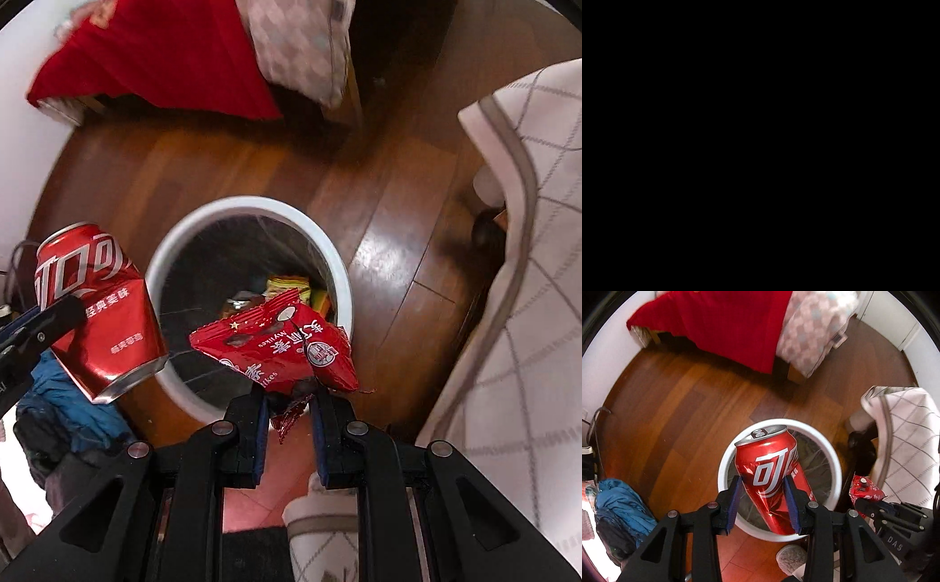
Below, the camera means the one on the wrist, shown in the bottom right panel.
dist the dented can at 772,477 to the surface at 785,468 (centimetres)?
1.4 cm
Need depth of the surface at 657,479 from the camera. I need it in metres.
0.494 m
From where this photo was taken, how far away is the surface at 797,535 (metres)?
0.220 m
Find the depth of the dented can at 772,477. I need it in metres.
0.110 m
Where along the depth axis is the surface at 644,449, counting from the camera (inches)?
20.7 in
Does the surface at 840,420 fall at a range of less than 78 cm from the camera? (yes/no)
yes
